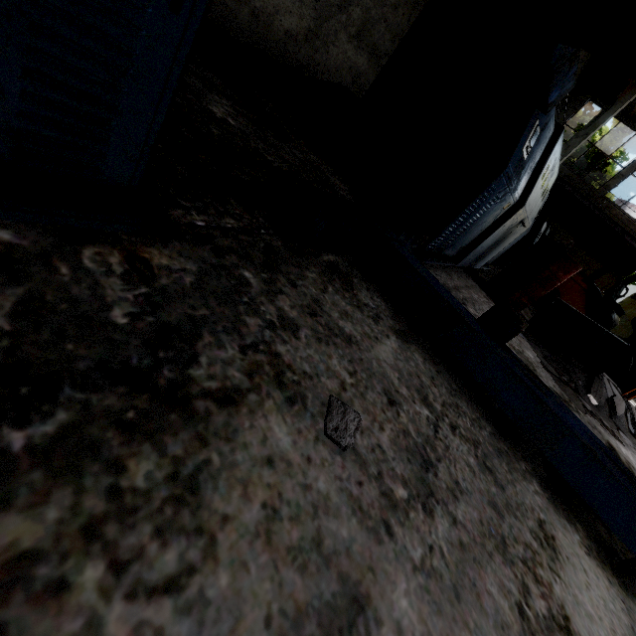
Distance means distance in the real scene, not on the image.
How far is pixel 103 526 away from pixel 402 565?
67cm

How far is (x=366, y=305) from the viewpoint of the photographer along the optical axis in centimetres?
166

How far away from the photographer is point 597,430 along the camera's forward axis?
3.19 meters

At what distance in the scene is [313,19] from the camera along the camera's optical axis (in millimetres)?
6324

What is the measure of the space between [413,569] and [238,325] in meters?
0.79

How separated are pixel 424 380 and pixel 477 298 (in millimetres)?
2770

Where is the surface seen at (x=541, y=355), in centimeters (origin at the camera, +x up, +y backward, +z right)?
(-47, -400, 281)

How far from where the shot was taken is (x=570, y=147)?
1402cm

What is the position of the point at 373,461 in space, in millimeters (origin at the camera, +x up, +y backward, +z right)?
(-429, -949, 165)

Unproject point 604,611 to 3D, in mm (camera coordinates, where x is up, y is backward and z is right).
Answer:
(-1099, -1190, 1073)

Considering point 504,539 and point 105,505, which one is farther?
point 504,539

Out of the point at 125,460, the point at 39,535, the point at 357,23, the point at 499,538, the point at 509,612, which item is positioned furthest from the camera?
the point at 357,23

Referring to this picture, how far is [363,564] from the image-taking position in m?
0.72

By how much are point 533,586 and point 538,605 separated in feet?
0.17

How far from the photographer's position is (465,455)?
4.26ft

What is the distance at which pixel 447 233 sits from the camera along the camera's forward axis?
10.7 feet

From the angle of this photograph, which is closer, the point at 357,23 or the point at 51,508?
the point at 51,508

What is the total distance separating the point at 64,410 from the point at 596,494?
6.57ft

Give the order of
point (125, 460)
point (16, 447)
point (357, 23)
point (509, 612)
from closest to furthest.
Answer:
point (16, 447) < point (125, 460) < point (509, 612) < point (357, 23)

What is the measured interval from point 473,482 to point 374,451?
522 mm

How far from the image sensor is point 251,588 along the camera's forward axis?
0.56m

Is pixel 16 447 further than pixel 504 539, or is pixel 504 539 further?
pixel 504 539

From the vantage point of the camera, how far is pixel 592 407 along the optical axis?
12.6 ft
